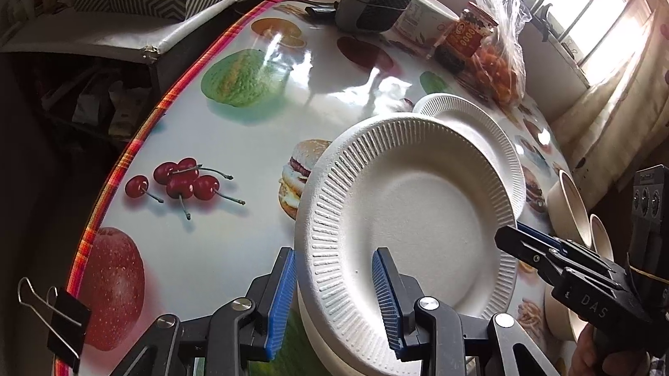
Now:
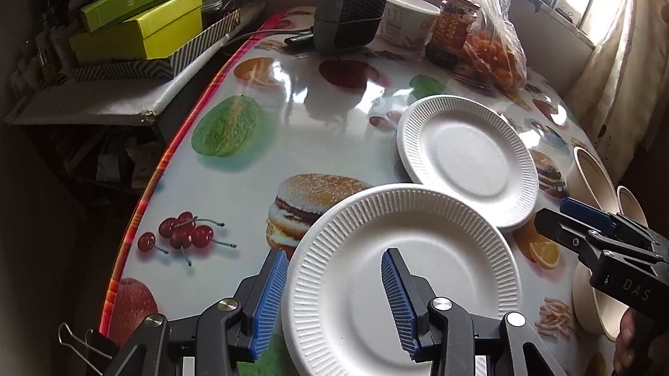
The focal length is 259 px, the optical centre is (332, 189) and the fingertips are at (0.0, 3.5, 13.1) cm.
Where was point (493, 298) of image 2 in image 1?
[480, 298]
